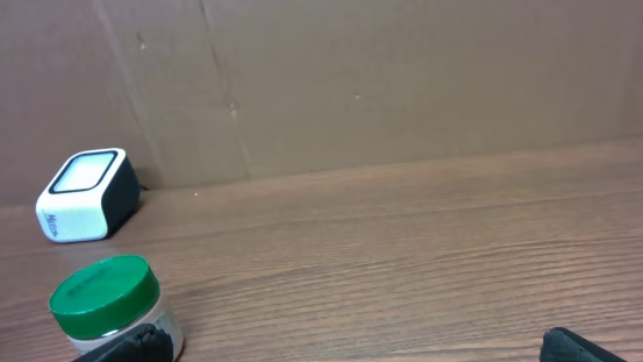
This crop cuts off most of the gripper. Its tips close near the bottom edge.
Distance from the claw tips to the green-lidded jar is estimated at 24 cm.
